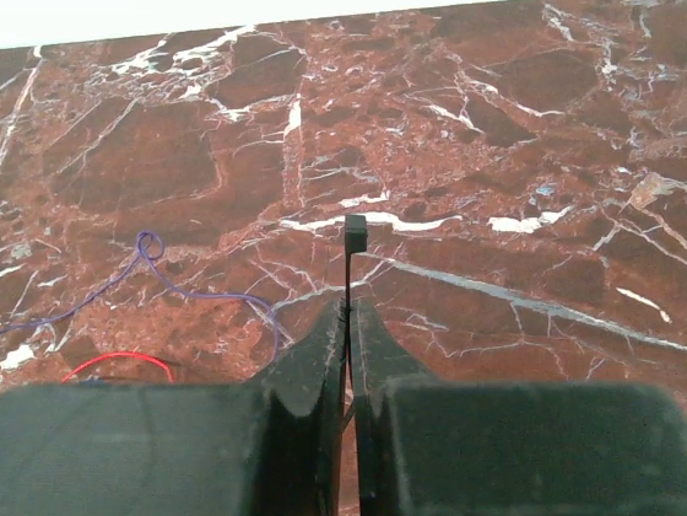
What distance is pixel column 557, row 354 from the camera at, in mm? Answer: It's roughly 261mm from the lens.
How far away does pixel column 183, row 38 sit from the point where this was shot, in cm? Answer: 50.9cm, roughly.
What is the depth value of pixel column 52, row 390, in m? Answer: The camera is 0.034m from pixel column 52, row 390.
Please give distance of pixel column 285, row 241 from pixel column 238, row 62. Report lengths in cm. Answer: roughly 23.3cm
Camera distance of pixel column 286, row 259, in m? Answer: It's roughly 0.326m from the lens.
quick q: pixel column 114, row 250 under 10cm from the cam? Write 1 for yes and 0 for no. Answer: 0
